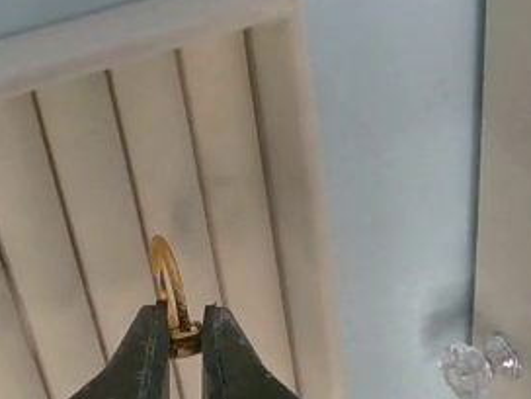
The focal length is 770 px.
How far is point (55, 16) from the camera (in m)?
0.16
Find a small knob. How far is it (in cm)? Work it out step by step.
Pixel: (471, 368)
Endpoints: (447, 384), (510, 344)
Size in pixels = sqrt((510 - 447)**2 + (384 - 344)**2) = 75 px
True size ~ 2.1 cm
Depth = focal length * true size / size in pixels = 770 * 2.1 / 75 = 21.6 cm
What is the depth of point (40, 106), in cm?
14.7
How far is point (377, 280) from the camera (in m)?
0.22
